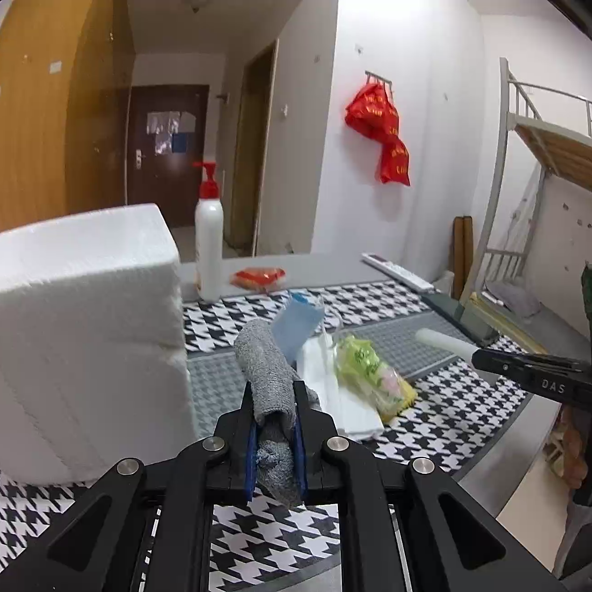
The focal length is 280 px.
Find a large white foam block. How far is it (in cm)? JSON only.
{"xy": [53, 342], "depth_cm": 9.8}
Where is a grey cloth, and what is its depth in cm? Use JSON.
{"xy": [267, 364], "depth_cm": 10.9}
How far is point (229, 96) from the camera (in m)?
2.46
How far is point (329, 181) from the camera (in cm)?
133.2
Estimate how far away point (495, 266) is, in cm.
136.0
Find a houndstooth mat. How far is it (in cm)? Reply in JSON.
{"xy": [445, 424], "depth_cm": 23.7}
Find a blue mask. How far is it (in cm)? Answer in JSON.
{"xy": [297, 326], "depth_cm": 25.6}
